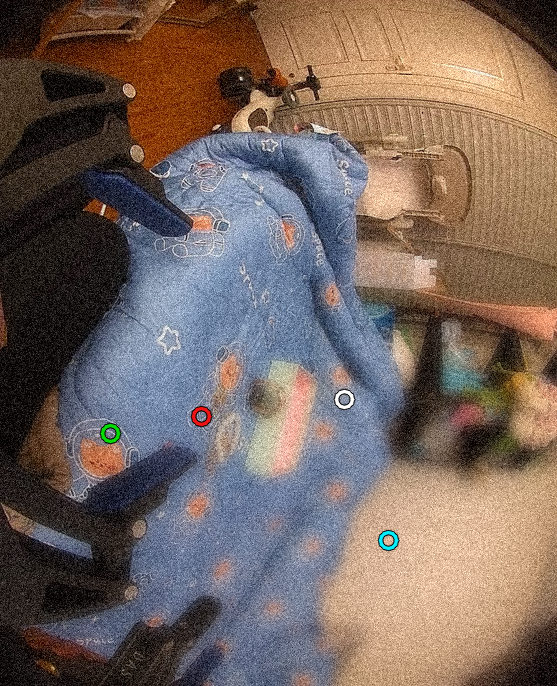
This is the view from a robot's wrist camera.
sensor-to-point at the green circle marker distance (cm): 17.9
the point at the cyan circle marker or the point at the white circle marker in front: point at the white circle marker
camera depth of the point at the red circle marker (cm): 29.0
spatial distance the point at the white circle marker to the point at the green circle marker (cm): 53.6
